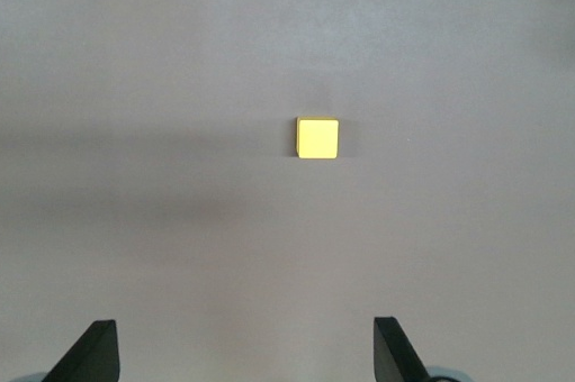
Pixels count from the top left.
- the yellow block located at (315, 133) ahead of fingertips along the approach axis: 15.9 inches.
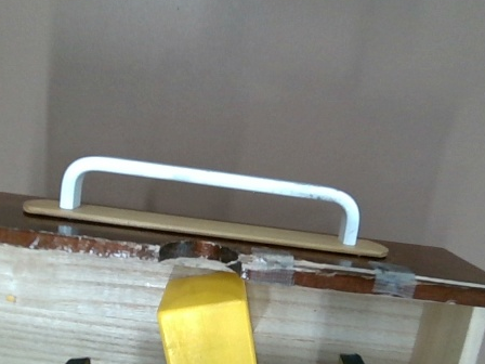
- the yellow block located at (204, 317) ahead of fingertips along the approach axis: 2.3 inches.
